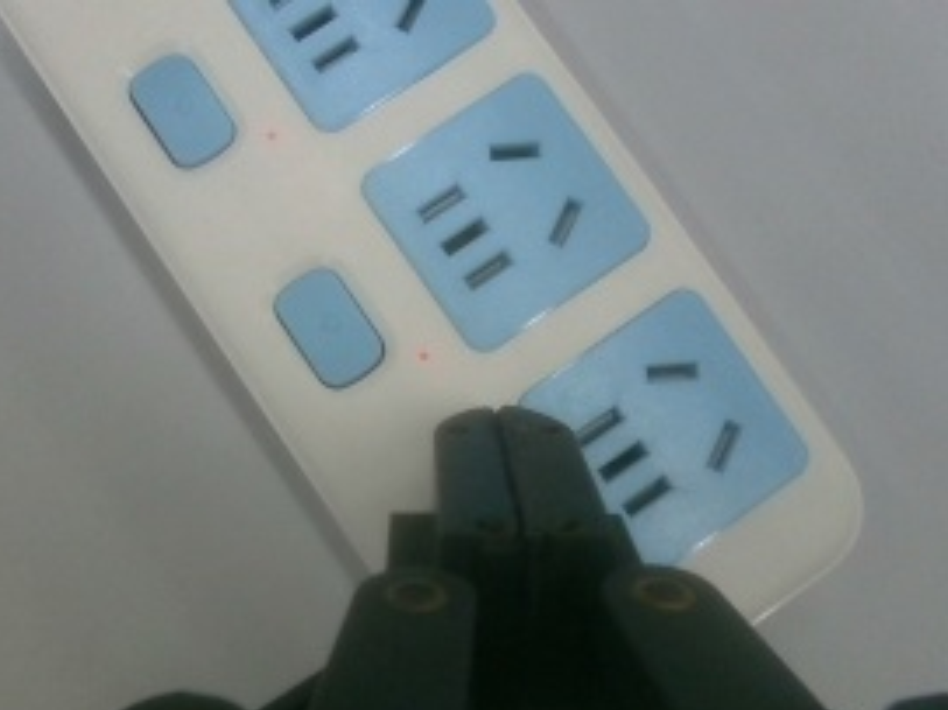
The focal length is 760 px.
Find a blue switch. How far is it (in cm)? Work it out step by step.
Pixel: (334, 337)
Endpoints: (299, 282), (361, 375)
Span in the image = sqrt((361 - 299)**2 + (375 - 282)**2) = 112 px
Real span ~ 1.7 cm
Distance = focal length * real span / span in the image = 760 * 1.7 / 112 = 11.5 cm
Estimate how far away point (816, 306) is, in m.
0.15
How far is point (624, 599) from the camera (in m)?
0.07
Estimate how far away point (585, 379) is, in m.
0.12
